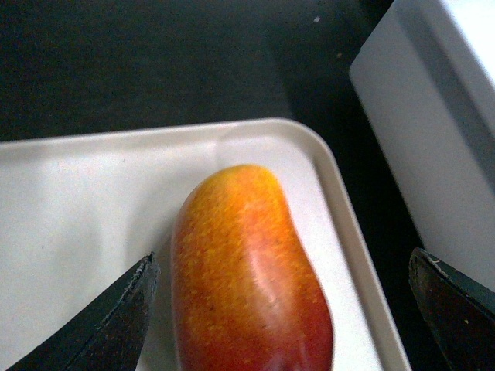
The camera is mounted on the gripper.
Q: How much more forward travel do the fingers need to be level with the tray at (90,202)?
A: 7 centimeters
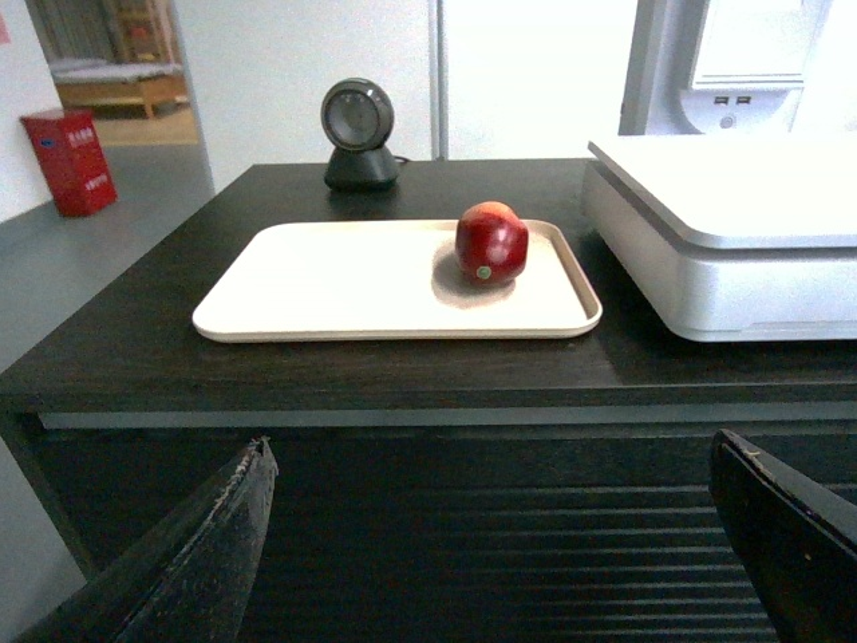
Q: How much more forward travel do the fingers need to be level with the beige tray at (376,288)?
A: 34 centimeters
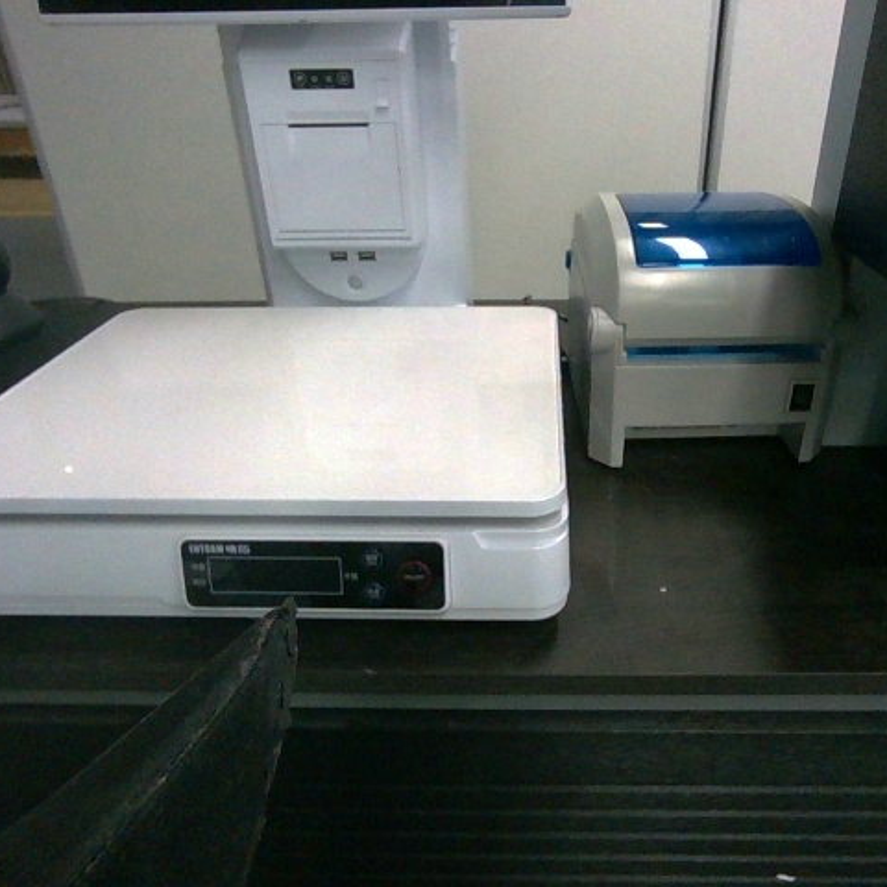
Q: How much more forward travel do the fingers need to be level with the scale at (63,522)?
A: 22 centimeters
